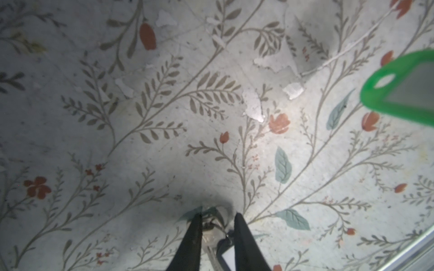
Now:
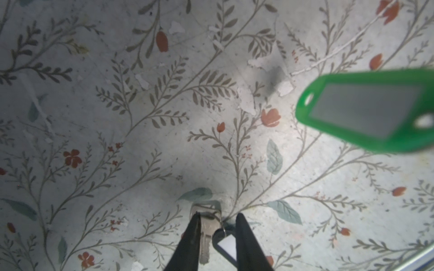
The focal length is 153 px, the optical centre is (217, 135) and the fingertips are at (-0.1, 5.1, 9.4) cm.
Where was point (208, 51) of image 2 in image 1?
[206, 49]
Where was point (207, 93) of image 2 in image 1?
[207, 99]
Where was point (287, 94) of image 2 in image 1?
[297, 97]
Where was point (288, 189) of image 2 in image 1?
[297, 196]
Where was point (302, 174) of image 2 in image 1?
[311, 180]
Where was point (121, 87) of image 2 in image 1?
[97, 96]
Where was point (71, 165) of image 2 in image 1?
[36, 196]
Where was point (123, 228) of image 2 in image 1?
[114, 259]
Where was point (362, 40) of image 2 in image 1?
[374, 35]
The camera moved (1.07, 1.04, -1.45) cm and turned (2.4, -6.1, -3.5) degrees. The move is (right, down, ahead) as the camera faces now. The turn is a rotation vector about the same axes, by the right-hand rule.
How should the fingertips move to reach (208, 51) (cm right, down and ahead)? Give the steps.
Match in image 1: (206, 49)
Lens distortion: small
Without the rotation = (206, 49) rotated by (-2.4, 6.1, 3.5) degrees = (227, 57)
Parallax in x = 227 - 208 = 19 px
Pixels from centre = 227 - 217 = 10 px
Depth = (focal length * move right - pixels from centre * move ahead) / parallax = (153 * 1.07 - 10 * (-1.45)) / 19 = (163.71 - (-14.5)) / 19 = 178.21 / 19 = 9.4 cm
Right of the camera ≈ -0.6 cm
Down from the camera ≈ -4.8 cm
Offset = (right, down, depth) - fingertips = (-0.6, -4.8, 9.4) - (-0.1, 5.1, 9.4) = (-0.5, -9.9, 0.0) cm
Between the fingers? no
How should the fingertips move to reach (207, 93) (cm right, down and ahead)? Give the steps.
Match in image 1: (207, 99)
Lens distortion: small
Without the rotation = (207, 99) rotated by (-2.4, 6.1, 3.5) degrees = (225, 106)
Parallax in x = 225 - 207 = 18 px
Pixels from centre = 225 - 217 = 8 px
Depth = (focal length * move right - pixels from centre * move ahead) / parallax = (153 * 1.07 - 8 * (-1.45)) / 18 = (163.71 - (-11.6)) / 18 = 175.31 / 18 = 9.7 cm
Right of the camera ≈ -0.6 cm
Down from the camera ≈ -2.5 cm
Offset = (right, down, depth) - fingertips = (-0.6, -2.5, 9.7) - (-0.1, 5.1, 9.4) = (-0.5, -7.6, 0.3) cm
Between the fingers? no
